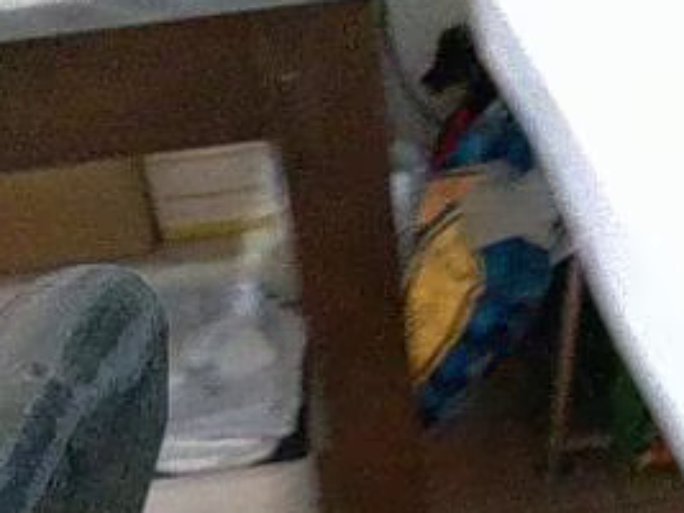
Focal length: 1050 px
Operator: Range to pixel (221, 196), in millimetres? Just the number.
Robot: 1141
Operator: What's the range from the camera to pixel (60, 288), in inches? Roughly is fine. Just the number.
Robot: 4
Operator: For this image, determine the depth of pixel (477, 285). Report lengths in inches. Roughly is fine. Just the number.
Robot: 35
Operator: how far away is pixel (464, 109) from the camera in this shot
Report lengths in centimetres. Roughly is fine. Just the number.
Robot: 107
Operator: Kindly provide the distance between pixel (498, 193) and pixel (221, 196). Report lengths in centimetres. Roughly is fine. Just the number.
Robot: 36
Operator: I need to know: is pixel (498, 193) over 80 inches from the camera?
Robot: no
